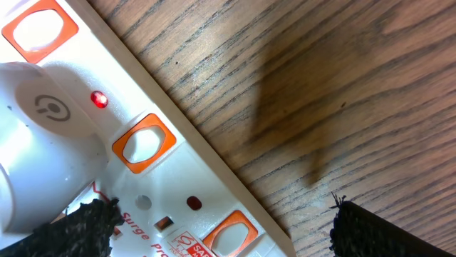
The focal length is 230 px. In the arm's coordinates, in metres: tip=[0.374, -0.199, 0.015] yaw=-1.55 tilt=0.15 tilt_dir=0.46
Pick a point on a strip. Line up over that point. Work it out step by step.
Strip: at (178, 186)
Going straight down, the gripper lands at: (226, 207)
Offset right in the image ≈ -0.020 m
Offset up in the image ≈ 0.010 m
Image right, in the arm's axes = (cos(yaw), sin(yaw)) = (cos(-1.55), sin(-1.55)) = (0.021, -1.000)
Image up, in the arm's axes = (-sin(yaw), cos(yaw)) = (1.000, 0.021)
Move = offset right × image right + offset up × image up = -0.020 × (0.021, -1.000) + 0.010 × (1.000, 0.021) = (0.010, 0.020) m
New position = tip + move = (0.374, -0.199) + (0.010, 0.020) = (0.384, -0.179) m
Distance to move = √(0.010² + 0.020²) = 0.022 m
Lined up already (within 0.02 m)? 0.022 ≥ 0.02, so no
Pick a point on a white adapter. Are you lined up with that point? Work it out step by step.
White adapter: at (35, 143)
Going straight down, the gripper lands at: (226, 207)
Offset right in the image ≈ -0.047 m
Offset up in the image ≈ 0.040 m
Image right, in the arm's axes = (cos(yaw), sin(yaw)) = (cos(-1.55), sin(-1.55)) = (0.021, -1.000)
Image up, in the arm's axes = (-sin(yaw), cos(yaw)) = (1.000, 0.021)
Move = offset right × image right + offset up × image up = -0.047 × (0.021, -1.000) + 0.040 × (1.000, 0.021) = (0.039, 0.048) m
New position = tip + move = (0.374, -0.199) + (0.039, 0.048) = (0.413, -0.151) m
Distance to move = √(0.039² + 0.048²) = 0.062 m
Lined up (within 0.02 m)? 0.062 ≥ 0.02, so no
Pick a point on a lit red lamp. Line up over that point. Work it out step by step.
Lit red lamp: at (98, 99)
Going straight down, the gripper lands at: (226, 207)
Offset right in the image ≈ -0.049 m
Offset up in the image ≈ 0.046 m
Image right, in the arm's axes = (cos(yaw), sin(yaw)) = (cos(-1.55), sin(-1.55)) = (0.021, -1.000)
Image up, in the arm's axes = (-sin(yaw), cos(yaw)) = (1.000, 0.021)
Move = offset right × image right + offset up × image up = -0.049 × (0.021, -1.000) + 0.046 × (1.000, 0.021) = (0.045, 0.050) m
New position = tip + move = (0.374, -0.199) + (0.045, 0.050) = (0.419, -0.149) m
Distance to move = √(0.045² + 0.050²) = 0.067 m
Lined up already (within 0.02 m)? 0.067 ≥ 0.02, so no
